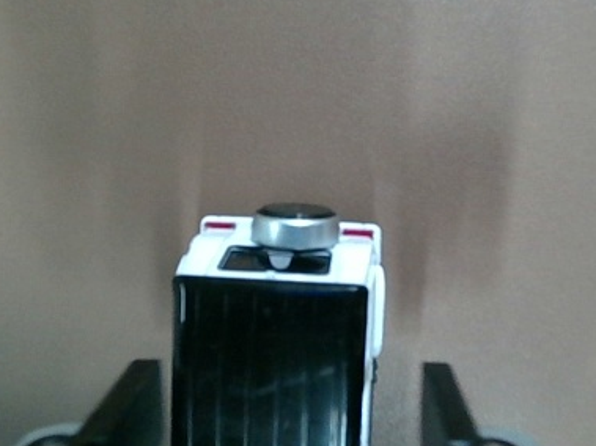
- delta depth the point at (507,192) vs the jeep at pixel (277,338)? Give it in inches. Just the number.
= 1.0
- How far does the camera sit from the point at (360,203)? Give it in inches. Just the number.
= 6.4
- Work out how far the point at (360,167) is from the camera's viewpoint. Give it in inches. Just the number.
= 6.3
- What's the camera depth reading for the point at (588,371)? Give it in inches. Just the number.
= 6.5
